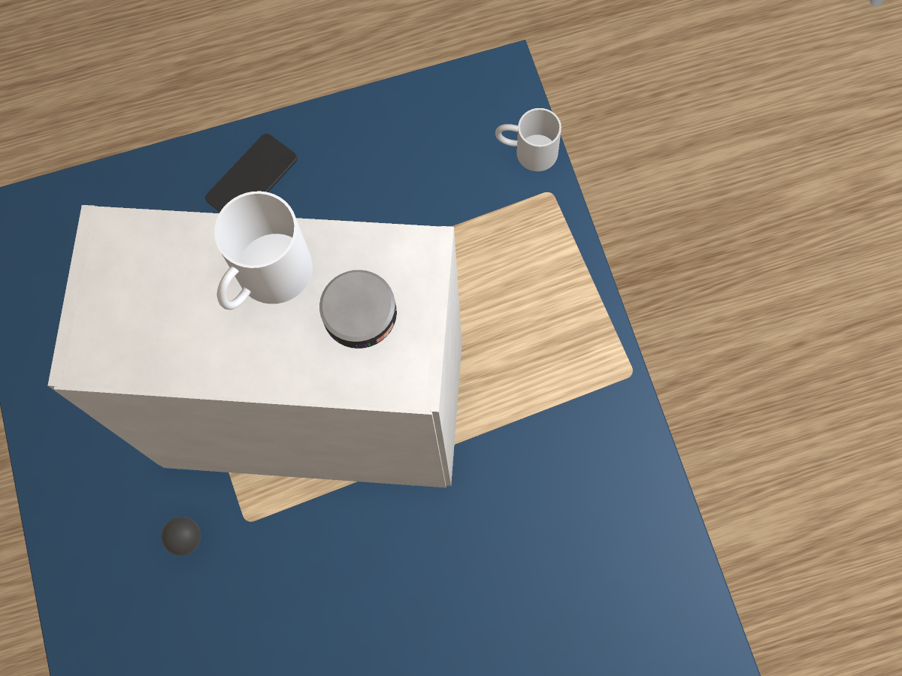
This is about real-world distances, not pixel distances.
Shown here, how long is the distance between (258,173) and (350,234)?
58.4cm

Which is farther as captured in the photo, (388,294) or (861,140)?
(861,140)

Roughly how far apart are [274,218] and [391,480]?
534 millimetres

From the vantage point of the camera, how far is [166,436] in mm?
1502

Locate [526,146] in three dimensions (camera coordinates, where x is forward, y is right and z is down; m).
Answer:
(1.794, 0.119, -0.302)

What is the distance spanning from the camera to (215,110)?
263.8 centimetres

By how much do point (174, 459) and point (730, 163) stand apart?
4.857 ft

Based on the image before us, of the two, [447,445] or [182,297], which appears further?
[447,445]

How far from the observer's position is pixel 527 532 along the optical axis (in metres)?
1.687

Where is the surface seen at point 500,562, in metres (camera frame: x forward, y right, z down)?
(1.675, 0.073, 0.330)

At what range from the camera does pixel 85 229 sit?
1.350m

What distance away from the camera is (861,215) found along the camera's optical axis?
2.511 metres

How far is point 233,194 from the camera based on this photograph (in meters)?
1.859

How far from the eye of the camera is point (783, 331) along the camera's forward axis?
2.436 m

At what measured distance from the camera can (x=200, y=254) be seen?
1.337m

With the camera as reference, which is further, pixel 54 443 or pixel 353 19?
pixel 353 19

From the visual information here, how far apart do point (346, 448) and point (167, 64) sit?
1.523 meters
